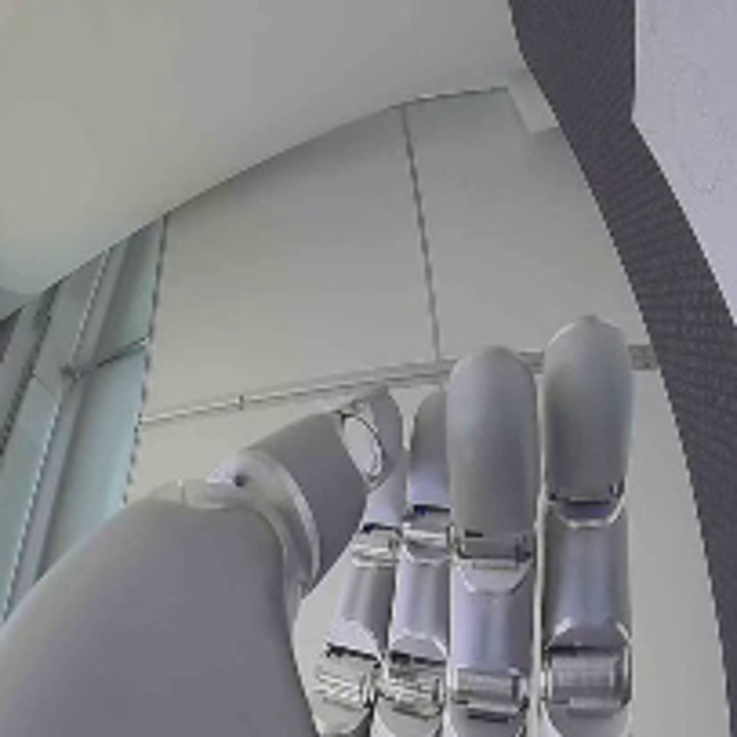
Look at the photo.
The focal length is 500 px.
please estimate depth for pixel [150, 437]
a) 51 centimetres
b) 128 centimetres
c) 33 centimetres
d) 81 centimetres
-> b)
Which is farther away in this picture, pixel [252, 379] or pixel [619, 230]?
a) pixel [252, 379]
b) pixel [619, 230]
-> a)
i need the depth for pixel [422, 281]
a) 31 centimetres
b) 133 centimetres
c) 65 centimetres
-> b)
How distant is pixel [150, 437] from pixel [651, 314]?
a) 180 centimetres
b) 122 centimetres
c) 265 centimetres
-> b)
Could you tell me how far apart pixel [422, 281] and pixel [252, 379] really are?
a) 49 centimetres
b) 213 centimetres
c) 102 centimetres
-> a)
